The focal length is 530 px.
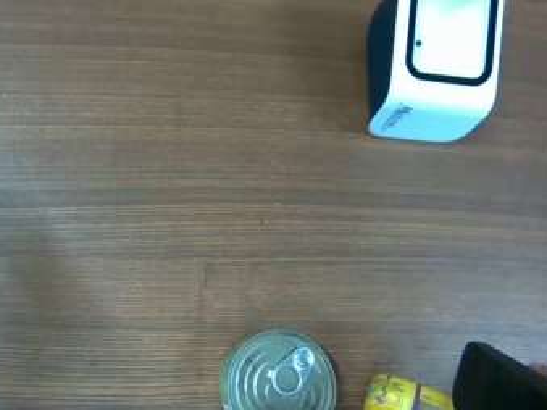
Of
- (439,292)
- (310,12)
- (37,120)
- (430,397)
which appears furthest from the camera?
(310,12)

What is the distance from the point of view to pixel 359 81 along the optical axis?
18.90 inches

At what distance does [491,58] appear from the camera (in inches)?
17.03

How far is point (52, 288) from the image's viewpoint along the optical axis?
1.189ft

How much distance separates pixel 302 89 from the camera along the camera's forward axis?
0.463 m

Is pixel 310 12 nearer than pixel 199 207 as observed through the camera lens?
No

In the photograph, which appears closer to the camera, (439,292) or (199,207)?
(199,207)

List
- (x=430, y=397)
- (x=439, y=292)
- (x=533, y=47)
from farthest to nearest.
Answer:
(x=533, y=47), (x=439, y=292), (x=430, y=397)

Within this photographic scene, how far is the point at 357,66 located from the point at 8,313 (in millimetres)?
357

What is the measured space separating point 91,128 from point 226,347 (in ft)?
0.656

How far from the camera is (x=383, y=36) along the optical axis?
0.440 metres

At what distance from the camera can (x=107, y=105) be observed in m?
0.410

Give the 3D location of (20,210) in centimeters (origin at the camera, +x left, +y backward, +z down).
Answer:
(19.0, -37.0, 0.5)

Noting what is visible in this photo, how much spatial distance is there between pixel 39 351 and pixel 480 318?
341 millimetres

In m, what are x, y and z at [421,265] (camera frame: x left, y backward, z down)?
(-0.118, -0.447, 0.048)

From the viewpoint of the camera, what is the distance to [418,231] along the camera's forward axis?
455 millimetres

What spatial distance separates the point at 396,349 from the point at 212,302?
14.6 cm

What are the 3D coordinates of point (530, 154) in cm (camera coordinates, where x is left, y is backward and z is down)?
(-22.8, -50.7, -4.7)

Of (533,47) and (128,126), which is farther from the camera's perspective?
(533,47)

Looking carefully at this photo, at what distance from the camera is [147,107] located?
1.376 ft

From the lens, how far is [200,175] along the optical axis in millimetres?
416

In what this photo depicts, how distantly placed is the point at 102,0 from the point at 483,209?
1.230 feet
